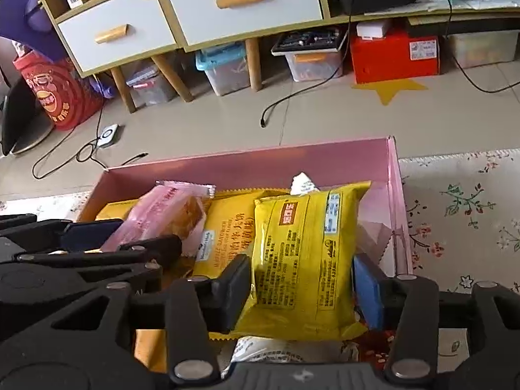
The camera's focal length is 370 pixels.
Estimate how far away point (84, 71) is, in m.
0.972
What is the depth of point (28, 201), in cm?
38.0
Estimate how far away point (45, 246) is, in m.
0.176
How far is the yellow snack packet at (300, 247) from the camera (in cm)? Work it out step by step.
Physical size: about 5.9 cm
Opposite edges: (299, 340), (302, 195)
Apparent size = sqrt((302 - 299)^2 + (340 - 195)^2) = 145 px
Distance = focal length * physical size / apparent size = 370 * 5.9 / 145 = 15.1 cm
